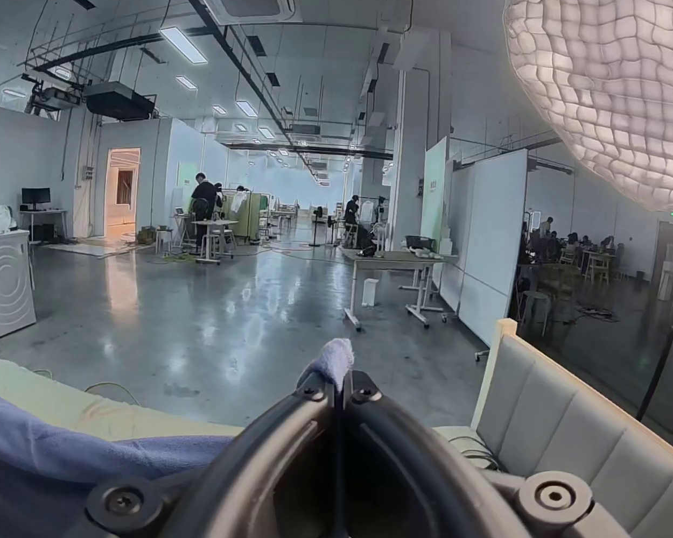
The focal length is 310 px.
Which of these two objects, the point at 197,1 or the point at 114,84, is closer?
the point at 197,1

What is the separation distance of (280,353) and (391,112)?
6.12 meters

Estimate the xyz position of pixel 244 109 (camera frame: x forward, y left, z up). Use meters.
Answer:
(6.628, 2.280, 3.884)

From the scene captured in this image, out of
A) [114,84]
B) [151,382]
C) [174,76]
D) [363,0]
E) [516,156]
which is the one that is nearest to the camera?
[151,382]

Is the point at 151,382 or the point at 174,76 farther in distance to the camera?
the point at 174,76

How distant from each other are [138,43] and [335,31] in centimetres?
385.2

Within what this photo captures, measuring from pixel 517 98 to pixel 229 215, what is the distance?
708.5 cm

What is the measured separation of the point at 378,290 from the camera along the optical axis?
4.57 metres

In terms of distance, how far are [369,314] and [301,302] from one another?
865mm

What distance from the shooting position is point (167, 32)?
2.87 m

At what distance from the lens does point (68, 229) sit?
5.30 meters

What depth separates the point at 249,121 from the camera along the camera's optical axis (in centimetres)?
692.9

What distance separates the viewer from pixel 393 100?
624.4cm

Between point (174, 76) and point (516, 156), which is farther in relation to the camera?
point (174, 76)

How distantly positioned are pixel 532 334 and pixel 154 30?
22.913 ft

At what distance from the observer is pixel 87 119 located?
16.833 feet

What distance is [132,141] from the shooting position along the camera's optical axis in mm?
5877

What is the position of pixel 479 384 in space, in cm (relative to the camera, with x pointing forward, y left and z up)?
(203.8, -106.2, -87.4)

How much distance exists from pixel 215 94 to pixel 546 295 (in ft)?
26.54

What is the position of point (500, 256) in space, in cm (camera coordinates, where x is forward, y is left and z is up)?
(251.3, -147.5, 9.6)

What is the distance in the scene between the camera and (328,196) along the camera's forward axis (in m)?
6.99

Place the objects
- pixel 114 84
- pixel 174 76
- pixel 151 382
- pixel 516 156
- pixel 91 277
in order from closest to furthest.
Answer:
1. pixel 151 382
2. pixel 516 156
3. pixel 91 277
4. pixel 114 84
5. pixel 174 76

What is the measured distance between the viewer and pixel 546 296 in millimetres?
3056
